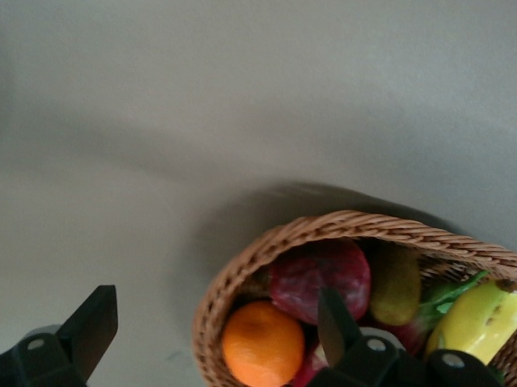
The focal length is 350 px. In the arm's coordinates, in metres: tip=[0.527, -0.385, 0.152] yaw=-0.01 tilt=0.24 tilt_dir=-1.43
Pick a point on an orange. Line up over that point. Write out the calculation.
Orange: pixel (263, 338)
Going straight down, the gripper lands at: (221, 187)
Gap right in the picture ≈ 0.033 m
Gap up in the picture ≈ -0.112 m
Picture right, in the arm's axes = (cos(yaw), sin(yaw)) = (cos(-0.01), sin(-0.01)) = (1.000, -0.010)
Picture up, in the arm's axes = (-sin(yaw), cos(yaw)) = (0.010, 1.000)
Move = gap right · picture right + gap up · picture up = 0.033 · (1.000, -0.010) + (-0.112) · (0.010, 1.000) = (0.032, -0.112) m
Goal = tip + move = (0.527, -0.385) + (0.032, -0.112) = (0.559, -0.497) m
Distance to move = √(0.032² + (-0.112)²) = 0.116 m
Lined up to begin with (within 0.02 m)? 0.116 ≥ 0.02, so no
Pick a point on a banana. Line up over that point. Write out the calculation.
Banana: pixel (485, 315)
Going straight down, the gripper lands at: (221, 187)
Gap right in the picture ≈ 0.193 m
Gap up in the picture ≈ -0.070 m
Picture right, in the arm's axes = (cos(yaw), sin(yaw)) = (cos(-0.01), sin(-0.01)) = (1.000, -0.010)
Picture up, in the arm's axes = (-sin(yaw), cos(yaw)) = (0.010, 1.000)
Move = gap right · picture right + gap up · picture up = 0.193 · (1.000, -0.010) + (-0.070) · (0.010, 1.000) = (0.192, -0.072) m
Goal = tip + move = (0.527, -0.385) + (0.192, -0.072) = (0.719, -0.457) m
Distance to move = √(0.192² + (-0.072)²) = 0.205 m
Lined up to begin with (within 0.02 m)? 0.205 ≥ 0.02, so no
